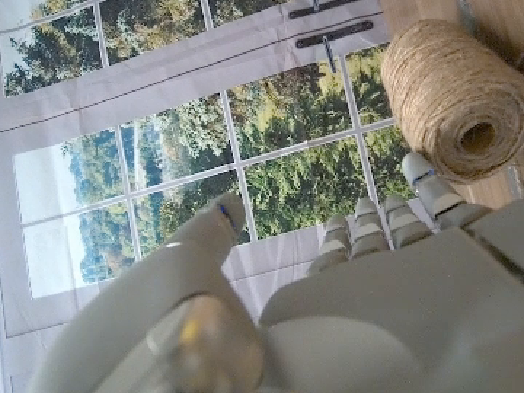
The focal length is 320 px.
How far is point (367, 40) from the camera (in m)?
0.516
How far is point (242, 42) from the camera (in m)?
0.535
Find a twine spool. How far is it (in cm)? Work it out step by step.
Location: (465, 104)
Edge pixels: (387, 52), (518, 152)
Size in pixels = sqrt((518 - 387)^2 + (152 - 52)^2) = 165 px
Actual size ≈ 10.0 cm
Distance from the camera = focal length * actual size / size in pixels = 320 * 10.0 / 165 = 19.4 cm
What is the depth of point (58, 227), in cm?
55.8
